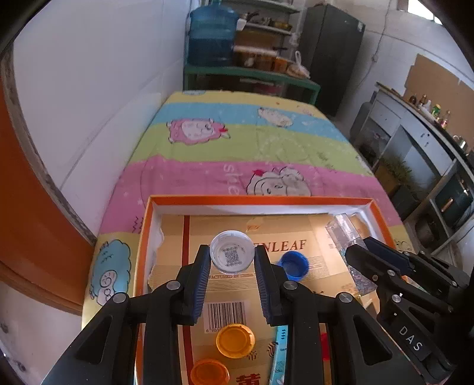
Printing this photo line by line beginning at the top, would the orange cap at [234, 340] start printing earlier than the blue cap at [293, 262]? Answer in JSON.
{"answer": "no"}
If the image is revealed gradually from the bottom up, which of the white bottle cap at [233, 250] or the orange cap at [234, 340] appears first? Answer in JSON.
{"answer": "the orange cap"}
